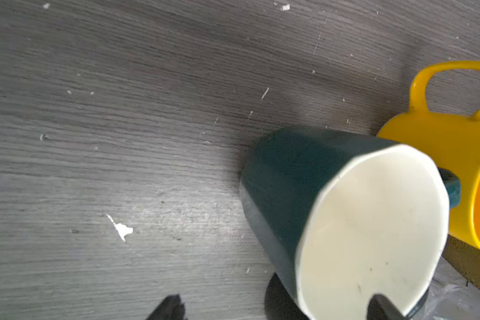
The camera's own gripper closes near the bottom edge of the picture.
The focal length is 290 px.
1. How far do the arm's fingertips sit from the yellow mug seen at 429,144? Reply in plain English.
The fingertips are 16.2 cm from the yellow mug seen at 429,144.
